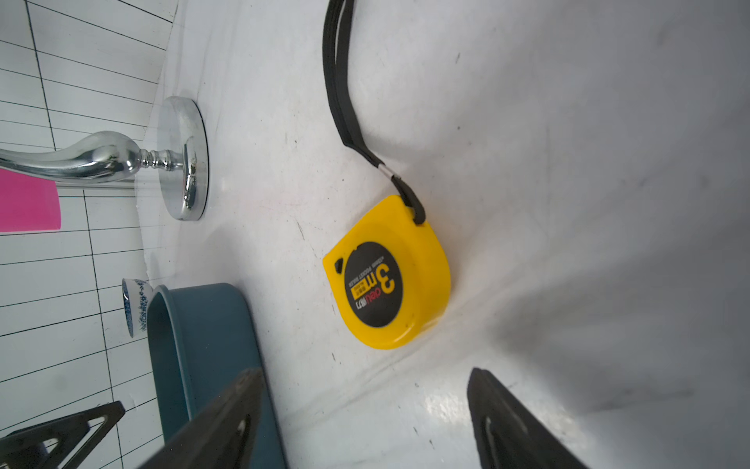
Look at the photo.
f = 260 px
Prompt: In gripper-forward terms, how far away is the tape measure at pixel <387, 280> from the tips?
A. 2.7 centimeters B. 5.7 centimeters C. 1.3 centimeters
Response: A

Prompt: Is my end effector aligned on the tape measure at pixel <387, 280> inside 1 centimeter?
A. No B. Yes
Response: A

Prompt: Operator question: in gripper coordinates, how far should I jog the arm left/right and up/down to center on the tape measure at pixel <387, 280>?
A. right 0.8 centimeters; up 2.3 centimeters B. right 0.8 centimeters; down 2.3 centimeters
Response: A

